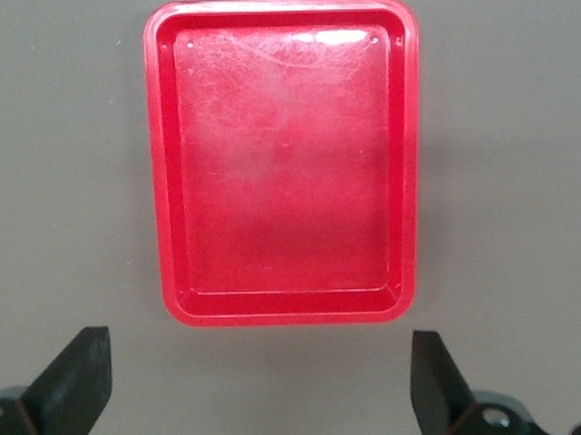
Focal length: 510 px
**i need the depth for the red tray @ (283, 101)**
Approximately 20.8 inches.

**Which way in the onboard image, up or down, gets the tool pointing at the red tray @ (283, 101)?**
In the picture, up.

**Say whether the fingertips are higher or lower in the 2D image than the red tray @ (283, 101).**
In the 2D image, the fingertips appear lower than the red tray @ (283, 101).

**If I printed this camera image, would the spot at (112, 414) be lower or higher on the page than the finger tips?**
The spot at (112, 414) is lower in the camera image.

